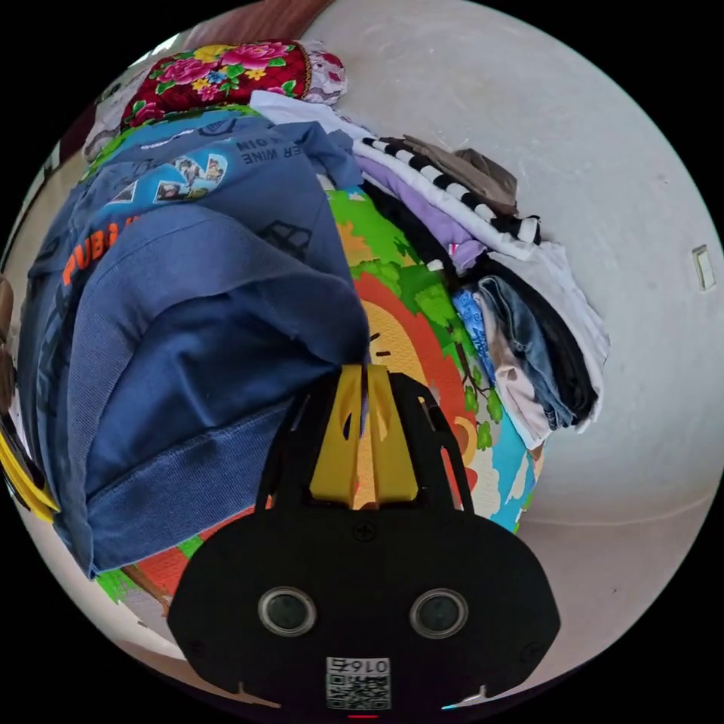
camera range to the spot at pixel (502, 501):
24.7cm
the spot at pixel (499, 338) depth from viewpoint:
26.9cm
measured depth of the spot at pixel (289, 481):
6.1cm
